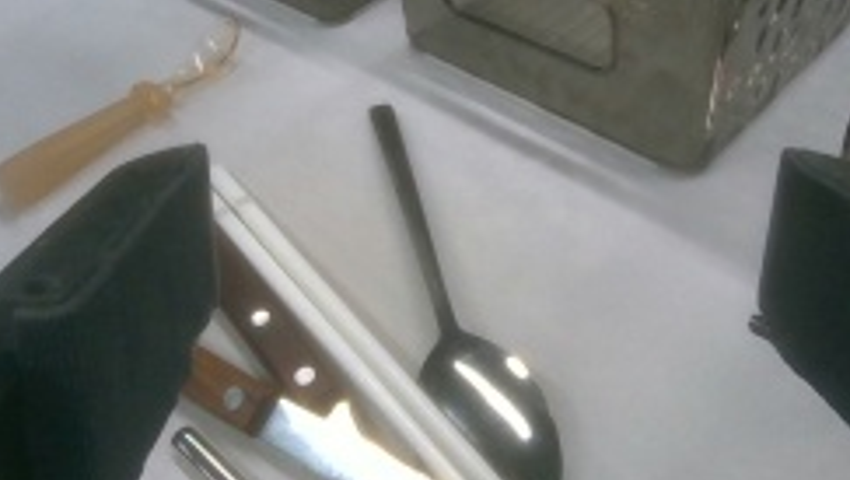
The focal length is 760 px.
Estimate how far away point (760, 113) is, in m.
0.290
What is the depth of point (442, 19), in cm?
32.5
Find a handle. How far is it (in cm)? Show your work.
Position in the image: (47, 162)
Endpoints: (0, 193), (168, 92)
Size in pixels = √((168 - 0)² + (193 - 92)²) = 196 px
Actual size ≈ 7.8 cm
Depth = focal length · actual size / size in pixels = 760 · 7.8 / 196 = 30.2 cm
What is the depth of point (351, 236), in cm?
26.7
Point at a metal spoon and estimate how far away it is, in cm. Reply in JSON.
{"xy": [477, 383], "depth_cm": 20.4}
